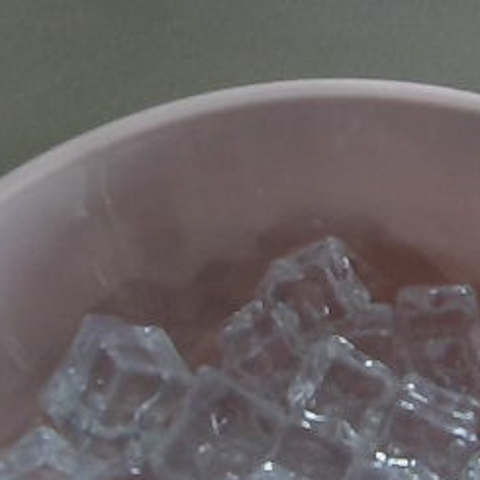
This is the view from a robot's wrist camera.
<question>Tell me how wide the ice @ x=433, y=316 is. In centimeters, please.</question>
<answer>1.6</answer>
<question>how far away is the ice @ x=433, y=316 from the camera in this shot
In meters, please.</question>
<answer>0.206</answer>
